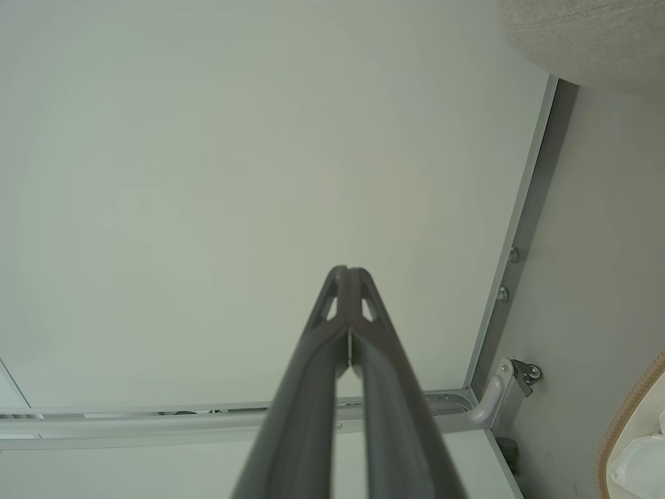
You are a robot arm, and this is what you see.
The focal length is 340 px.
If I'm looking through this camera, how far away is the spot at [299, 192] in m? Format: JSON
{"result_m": 0.654}

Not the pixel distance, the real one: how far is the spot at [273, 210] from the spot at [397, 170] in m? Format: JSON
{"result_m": 0.253}

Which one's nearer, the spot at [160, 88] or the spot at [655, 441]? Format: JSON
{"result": "spot at [655, 441]"}

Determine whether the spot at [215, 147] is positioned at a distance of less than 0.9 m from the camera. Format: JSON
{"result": true}

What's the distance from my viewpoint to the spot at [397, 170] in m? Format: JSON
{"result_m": 0.646}

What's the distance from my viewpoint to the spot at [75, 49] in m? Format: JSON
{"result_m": 0.512}

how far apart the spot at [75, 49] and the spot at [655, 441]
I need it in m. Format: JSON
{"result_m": 0.948}

